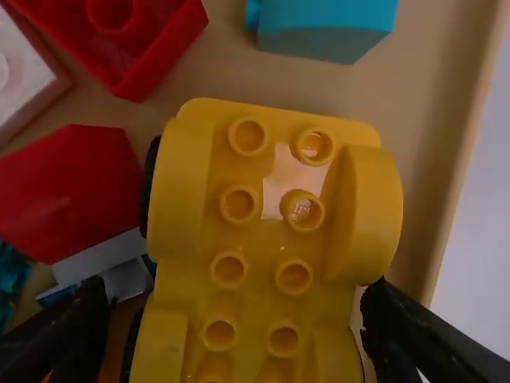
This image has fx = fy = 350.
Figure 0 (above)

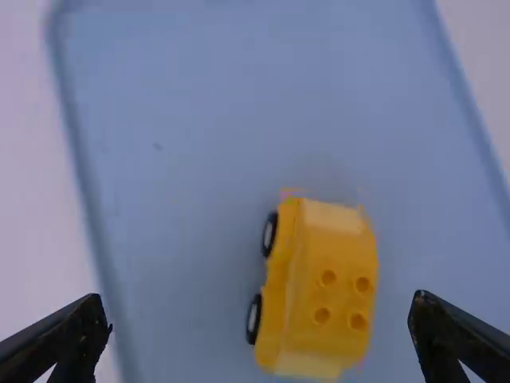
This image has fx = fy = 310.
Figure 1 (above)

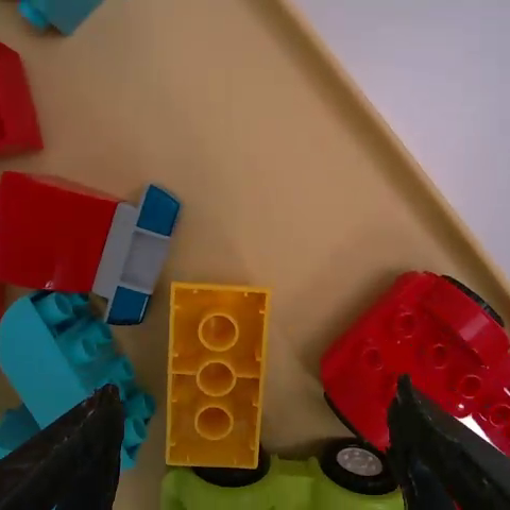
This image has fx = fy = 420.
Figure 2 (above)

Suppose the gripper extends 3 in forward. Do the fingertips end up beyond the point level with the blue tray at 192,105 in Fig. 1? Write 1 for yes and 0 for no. 0
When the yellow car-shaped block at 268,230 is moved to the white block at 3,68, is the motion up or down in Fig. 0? Up
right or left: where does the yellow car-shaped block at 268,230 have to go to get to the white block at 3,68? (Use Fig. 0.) Left
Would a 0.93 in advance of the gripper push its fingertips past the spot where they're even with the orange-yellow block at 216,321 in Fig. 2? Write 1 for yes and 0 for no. 0
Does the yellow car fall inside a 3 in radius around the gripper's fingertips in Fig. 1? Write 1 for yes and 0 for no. 1
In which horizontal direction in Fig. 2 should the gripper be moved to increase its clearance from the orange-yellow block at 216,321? Right
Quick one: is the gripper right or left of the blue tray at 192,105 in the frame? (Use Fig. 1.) Right
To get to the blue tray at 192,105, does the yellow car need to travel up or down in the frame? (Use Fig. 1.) Up
